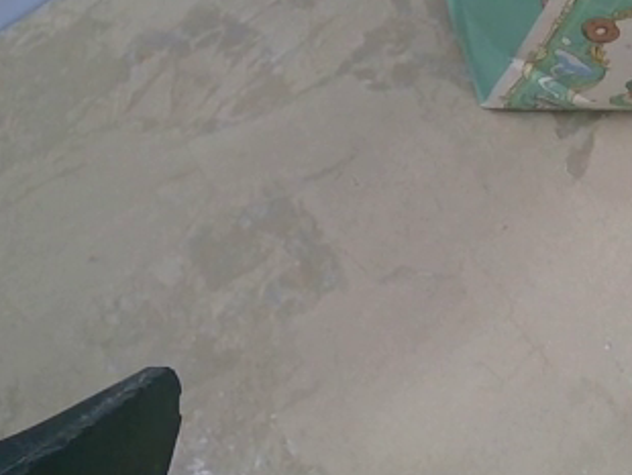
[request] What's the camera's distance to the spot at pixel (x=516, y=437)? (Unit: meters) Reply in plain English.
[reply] The depth of the spot at pixel (x=516, y=437) is 0.408 meters.
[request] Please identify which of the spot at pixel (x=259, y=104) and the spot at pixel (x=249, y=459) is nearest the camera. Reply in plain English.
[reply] Between the spot at pixel (x=259, y=104) and the spot at pixel (x=249, y=459), the one that comes first in depth is the spot at pixel (x=249, y=459).
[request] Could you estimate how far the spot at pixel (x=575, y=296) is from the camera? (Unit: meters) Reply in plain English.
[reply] In this image, the depth of the spot at pixel (x=575, y=296) is roughly 0.431 meters.
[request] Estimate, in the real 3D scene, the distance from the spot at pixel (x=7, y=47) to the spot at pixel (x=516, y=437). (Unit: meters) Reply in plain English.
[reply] The 3D distance between the spot at pixel (x=7, y=47) and the spot at pixel (x=516, y=437) comes to 0.422 meters.
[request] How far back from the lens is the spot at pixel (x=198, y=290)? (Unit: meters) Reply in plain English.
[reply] The camera sees the spot at pixel (x=198, y=290) at a depth of 0.476 meters.
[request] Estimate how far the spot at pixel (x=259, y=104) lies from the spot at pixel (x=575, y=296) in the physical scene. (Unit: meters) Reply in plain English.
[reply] distance from the spot at pixel (x=575, y=296) to the spot at pixel (x=259, y=104) is roughly 0.232 meters
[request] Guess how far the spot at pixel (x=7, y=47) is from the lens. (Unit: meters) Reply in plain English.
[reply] From the viewpoint of this photo, the spot at pixel (x=7, y=47) is 0.575 meters away.
